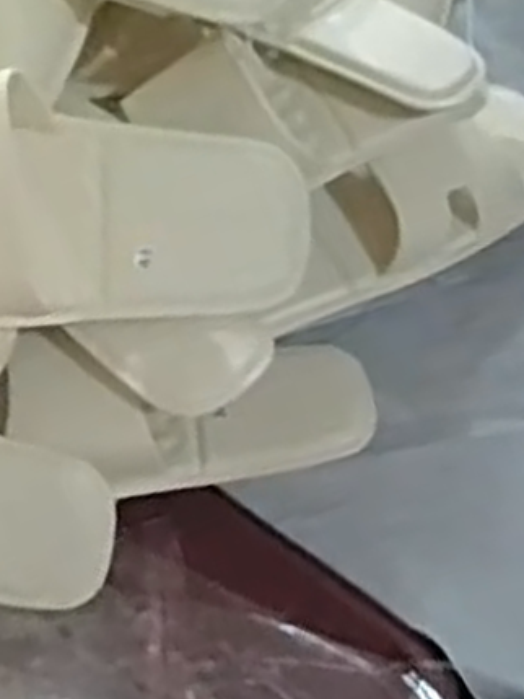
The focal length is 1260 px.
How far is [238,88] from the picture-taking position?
25.38 inches

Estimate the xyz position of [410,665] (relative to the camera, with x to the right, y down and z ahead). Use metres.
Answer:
(0.068, 0.145, 0.608)

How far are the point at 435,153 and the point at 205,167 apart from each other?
0.482ft

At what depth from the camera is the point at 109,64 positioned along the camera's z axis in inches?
29.10

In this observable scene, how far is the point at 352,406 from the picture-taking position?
0.668 m

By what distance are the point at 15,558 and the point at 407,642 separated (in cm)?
19.0

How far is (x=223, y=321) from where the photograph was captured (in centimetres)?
61.8

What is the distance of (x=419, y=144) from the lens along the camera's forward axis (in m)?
0.685

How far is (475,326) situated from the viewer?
70.2 cm

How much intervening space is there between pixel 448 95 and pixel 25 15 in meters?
0.229

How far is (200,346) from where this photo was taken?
0.610m

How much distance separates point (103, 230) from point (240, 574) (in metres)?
0.181

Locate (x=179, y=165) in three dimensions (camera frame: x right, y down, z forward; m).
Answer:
(-0.040, -0.090, 0.608)

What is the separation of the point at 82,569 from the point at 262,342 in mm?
140

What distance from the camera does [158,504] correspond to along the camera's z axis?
2.105 feet

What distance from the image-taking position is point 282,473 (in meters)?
0.650

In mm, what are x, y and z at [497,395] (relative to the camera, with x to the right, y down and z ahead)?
(124, 23, 689)

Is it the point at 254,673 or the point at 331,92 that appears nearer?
the point at 254,673

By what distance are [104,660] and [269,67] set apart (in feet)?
1.067
